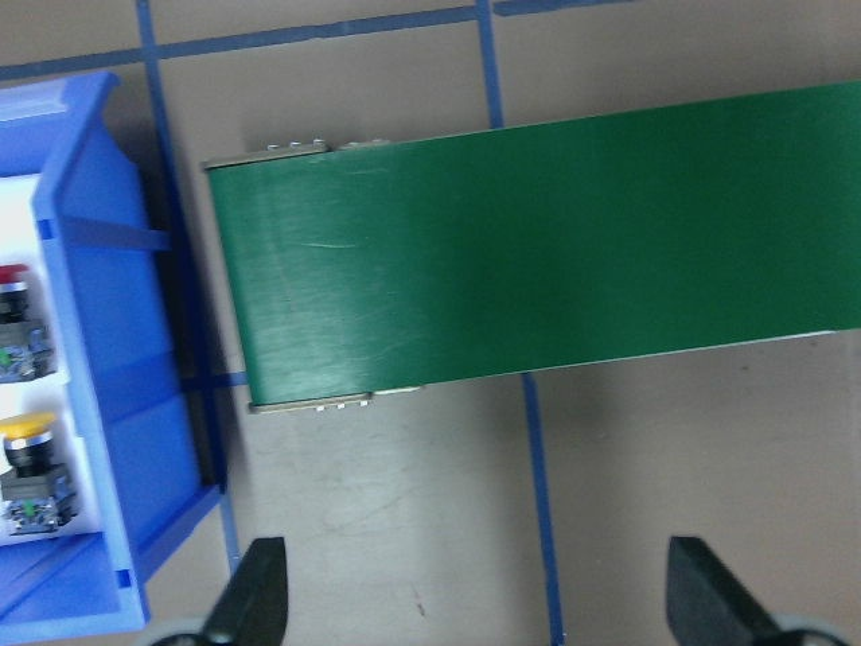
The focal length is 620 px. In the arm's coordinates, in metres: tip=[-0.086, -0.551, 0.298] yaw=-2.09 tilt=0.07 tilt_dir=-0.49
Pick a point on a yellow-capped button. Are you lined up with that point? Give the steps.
Yellow-capped button: pixel (19, 427)
Where the gripper would land: (455, 385)
Error right in the image ≈ -0.291 m
Error up in the image ≈ -0.014 m
Image right, in the arm's axes = (cos(yaw), sin(yaw)) = (cos(-2.09), sin(-2.09)) = (-0.496, -0.868)
Image up, in the arm's axes = (-sin(yaw), cos(yaw)) = (0.868, -0.496)
Move = error right × image right + error up × image up = -0.291 × (-0.496, -0.868) + (-0.014) × (0.868, -0.496) = (0.132, 0.260) m
New position = tip + move = (-0.086, -0.551) + (0.132, 0.260) = (0.046, -0.291) m
Distance to move = √(0.132² + 0.260²) = 0.292 m
Lined up (within 0.02 m)? 0.292 ≥ 0.02, so no
